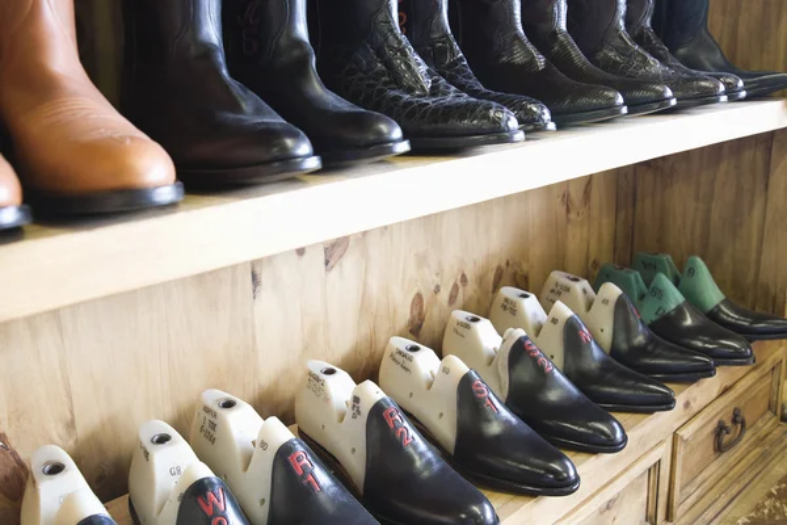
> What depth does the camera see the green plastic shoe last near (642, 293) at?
The green plastic shoe last near (642, 293) sits about 176.6 cm away.
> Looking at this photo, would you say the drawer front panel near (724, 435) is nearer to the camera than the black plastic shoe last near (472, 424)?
No
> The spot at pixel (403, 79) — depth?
Close to 127.5 cm.
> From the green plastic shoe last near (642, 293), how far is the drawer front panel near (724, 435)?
Approximately 24.2 cm.
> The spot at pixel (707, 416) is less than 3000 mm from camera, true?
Yes
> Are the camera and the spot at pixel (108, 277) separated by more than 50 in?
No
